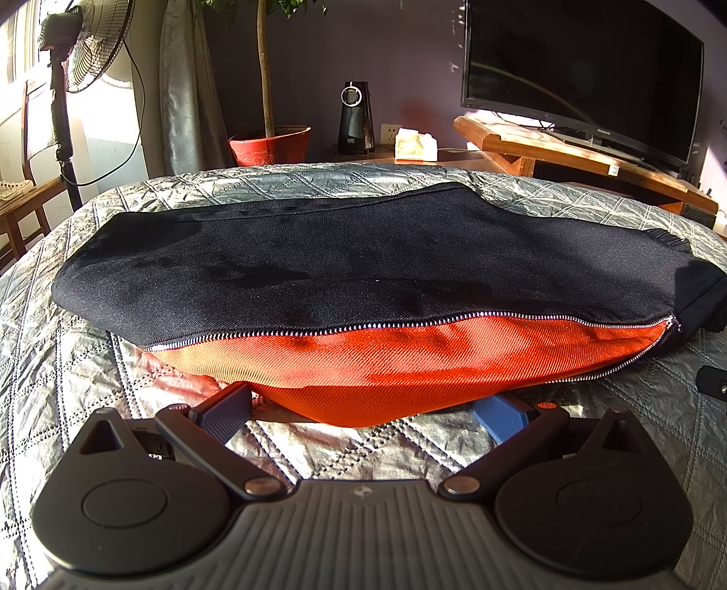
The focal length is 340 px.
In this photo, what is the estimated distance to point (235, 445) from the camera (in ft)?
0.428

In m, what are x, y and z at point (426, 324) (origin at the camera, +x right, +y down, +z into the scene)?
(0.026, 0.007, 0.135)

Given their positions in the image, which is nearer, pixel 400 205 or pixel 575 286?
pixel 575 286

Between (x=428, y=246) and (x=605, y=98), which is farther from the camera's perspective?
(x=605, y=98)

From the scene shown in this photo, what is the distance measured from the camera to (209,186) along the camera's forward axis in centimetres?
38.8

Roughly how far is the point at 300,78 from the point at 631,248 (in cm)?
125.3

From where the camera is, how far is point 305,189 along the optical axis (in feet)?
1.227

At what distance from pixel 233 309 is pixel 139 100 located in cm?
105.4

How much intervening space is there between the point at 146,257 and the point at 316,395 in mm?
189

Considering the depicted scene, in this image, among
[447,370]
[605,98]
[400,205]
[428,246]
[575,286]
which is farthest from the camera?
[605,98]

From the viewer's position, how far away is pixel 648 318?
166 millimetres

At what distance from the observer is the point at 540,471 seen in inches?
2.38

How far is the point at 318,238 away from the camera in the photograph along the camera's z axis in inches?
10.49

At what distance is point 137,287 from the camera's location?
0.177 meters

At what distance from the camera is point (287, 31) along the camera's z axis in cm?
92.2

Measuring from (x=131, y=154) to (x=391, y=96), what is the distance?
36.94 inches

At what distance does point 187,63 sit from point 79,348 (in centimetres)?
101.0

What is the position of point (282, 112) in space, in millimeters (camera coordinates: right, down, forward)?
(-304, -752, 1116)

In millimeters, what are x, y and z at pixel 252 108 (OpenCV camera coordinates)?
(-402, -737, 1040)

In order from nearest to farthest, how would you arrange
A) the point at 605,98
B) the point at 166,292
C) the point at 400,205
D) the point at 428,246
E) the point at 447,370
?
the point at 447,370 < the point at 166,292 < the point at 428,246 < the point at 400,205 < the point at 605,98

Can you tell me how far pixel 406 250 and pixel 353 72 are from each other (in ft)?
3.731

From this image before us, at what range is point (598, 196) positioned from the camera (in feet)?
1.331

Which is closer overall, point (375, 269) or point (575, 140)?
point (375, 269)
